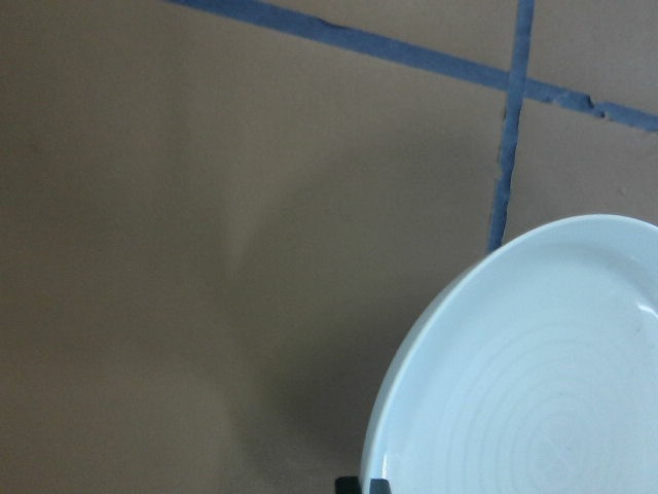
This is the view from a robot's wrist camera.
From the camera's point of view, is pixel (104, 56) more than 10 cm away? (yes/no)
Yes
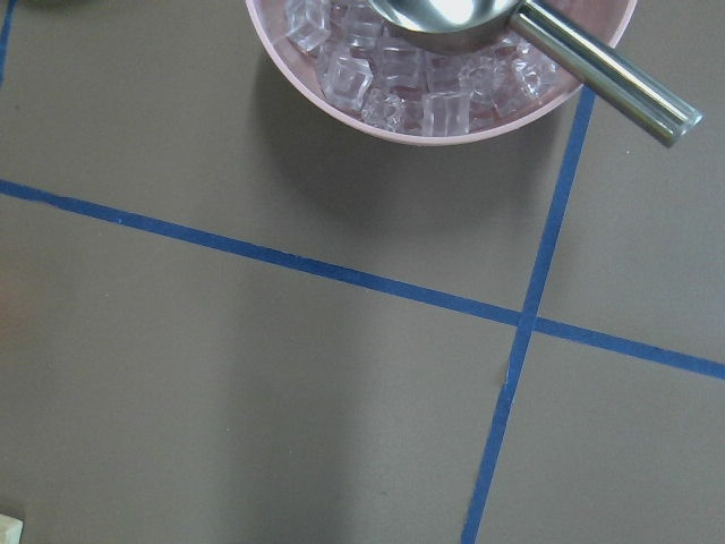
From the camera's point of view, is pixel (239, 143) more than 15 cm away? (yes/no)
Yes
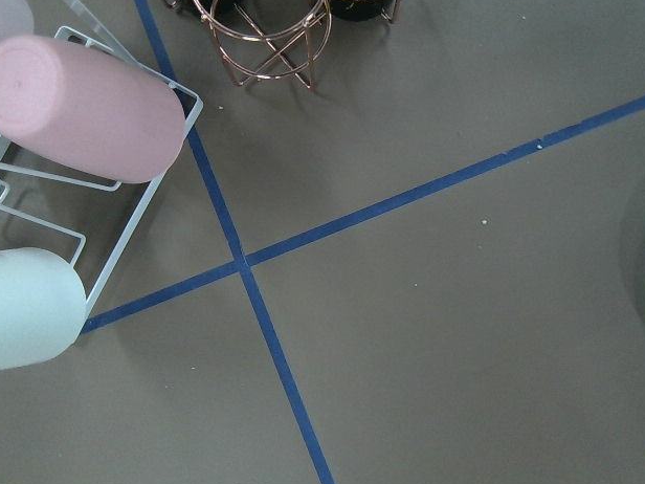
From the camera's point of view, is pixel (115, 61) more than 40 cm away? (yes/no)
No
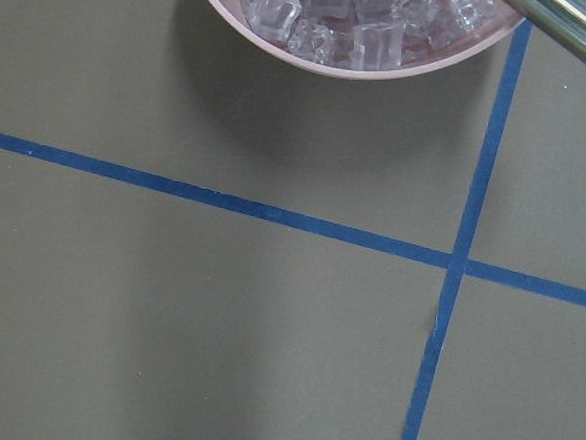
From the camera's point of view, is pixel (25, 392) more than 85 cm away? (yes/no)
No
